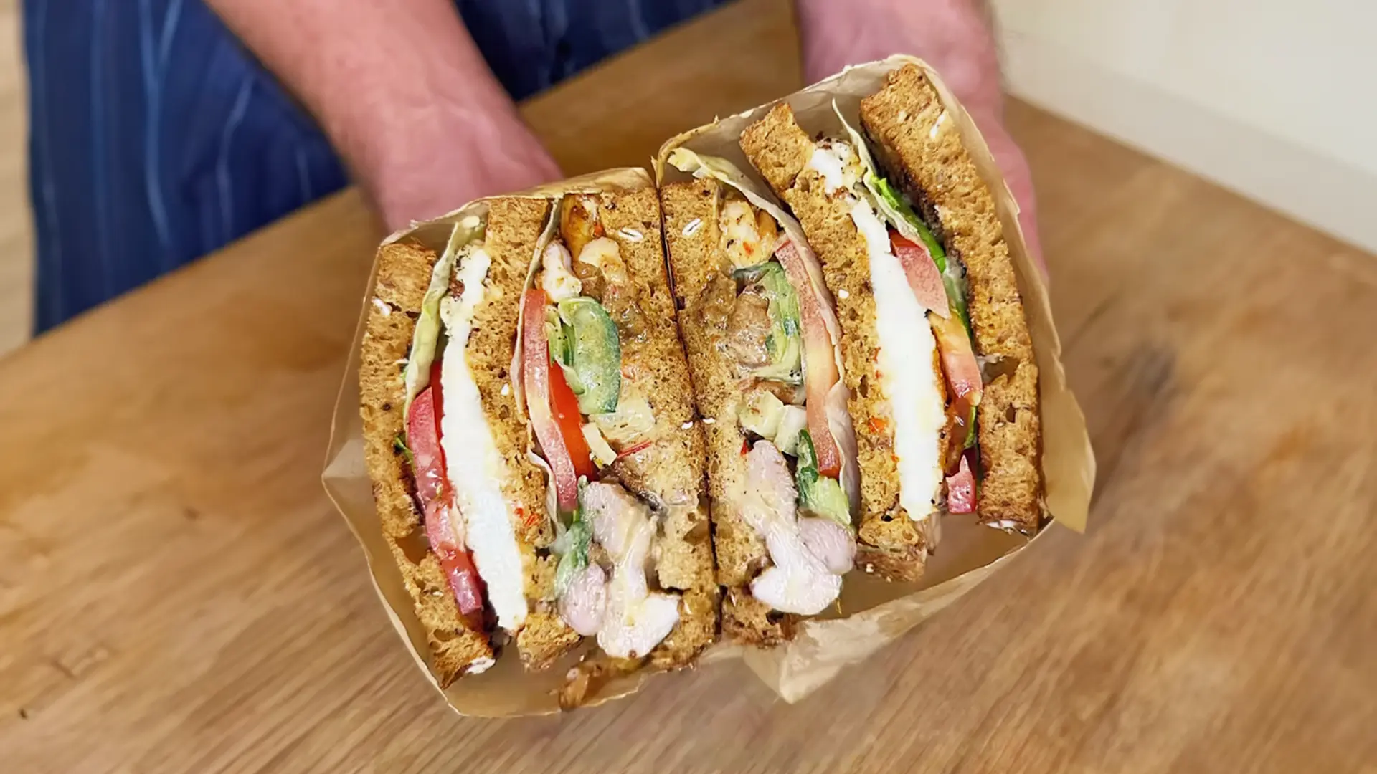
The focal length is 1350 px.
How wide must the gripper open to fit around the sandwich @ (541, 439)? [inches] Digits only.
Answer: 3.1
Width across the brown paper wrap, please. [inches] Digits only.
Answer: 6.9
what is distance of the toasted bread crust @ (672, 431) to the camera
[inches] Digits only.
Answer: 12.9
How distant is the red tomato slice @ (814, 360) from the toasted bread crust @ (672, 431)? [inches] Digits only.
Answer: 1.6
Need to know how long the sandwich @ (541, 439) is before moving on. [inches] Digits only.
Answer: 4.7
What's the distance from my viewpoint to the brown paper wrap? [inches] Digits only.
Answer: 13.3
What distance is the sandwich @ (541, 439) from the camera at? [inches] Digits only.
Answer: 12.5
